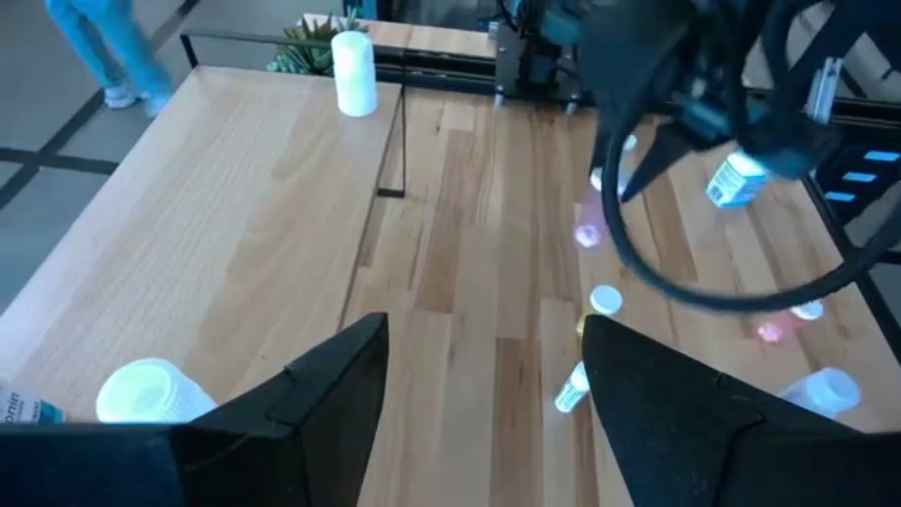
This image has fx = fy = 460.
The forward offset of the white cap near (606,297) from the gripper's fingertips along the gripper's axis is 0.270 metres.
The left-right offset of the white cap near (606,297) with respect to the end effector is 0.124 metres right.
